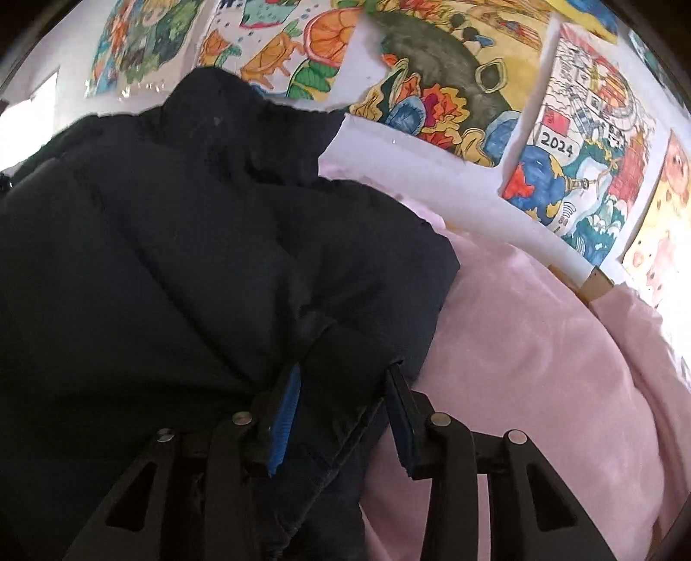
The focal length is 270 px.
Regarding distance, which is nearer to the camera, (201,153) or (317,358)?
(317,358)

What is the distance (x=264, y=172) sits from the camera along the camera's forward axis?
19.7 cm

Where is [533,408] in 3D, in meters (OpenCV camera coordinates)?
(0.104, 0.059, 0.108)

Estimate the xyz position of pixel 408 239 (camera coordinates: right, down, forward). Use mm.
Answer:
(45, -42, 174)

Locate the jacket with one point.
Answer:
[173, 259]

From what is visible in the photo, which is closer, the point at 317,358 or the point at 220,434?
the point at 220,434

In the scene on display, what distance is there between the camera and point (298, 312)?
121 mm

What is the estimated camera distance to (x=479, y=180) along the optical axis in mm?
310

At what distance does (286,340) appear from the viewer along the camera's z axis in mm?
115

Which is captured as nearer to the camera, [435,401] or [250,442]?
[250,442]

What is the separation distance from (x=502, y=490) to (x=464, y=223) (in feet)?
1.205

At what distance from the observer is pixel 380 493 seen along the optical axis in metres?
0.093

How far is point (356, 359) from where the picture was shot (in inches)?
4.34

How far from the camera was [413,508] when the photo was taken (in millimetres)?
85

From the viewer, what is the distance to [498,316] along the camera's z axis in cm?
16.4

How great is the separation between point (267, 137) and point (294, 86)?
178 millimetres

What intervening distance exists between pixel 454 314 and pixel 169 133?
315mm

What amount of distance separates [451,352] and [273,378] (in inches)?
4.05
